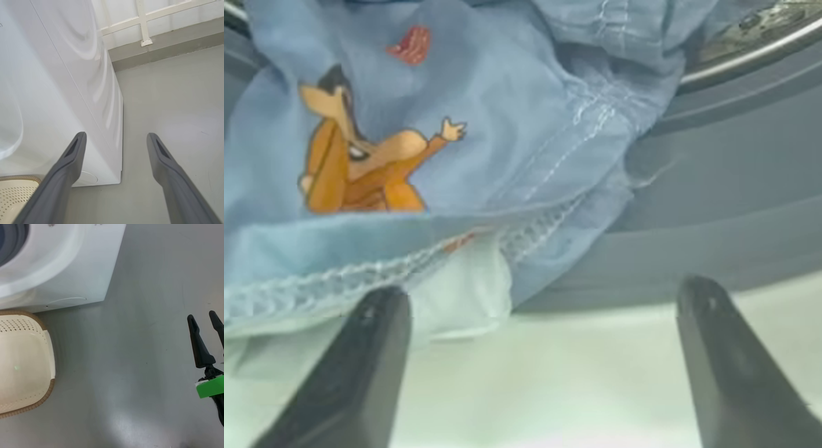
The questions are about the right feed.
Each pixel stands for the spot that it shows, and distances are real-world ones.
**Length of the straight line joining point (662,278) and point (747,248)?**
about 2.0 centimeters

**Find the depth of the light-blue garment seen at (423,101).**
about 15.3 centimeters

**I want to know how far the light-blue garment seen at (423,101) is from point (234,210).**
about 4.6 centimeters

**How far from the camera would you say point (323,202) is?**
about 13.8 centimeters

**Point (662,278) is how far from the camera?**
about 15.2 centimeters

**Is point (552,294) out past 9.2 centimeters from the camera? (yes/no)**
yes

**depth from camera for point (308,83)**
about 14.8 centimeters

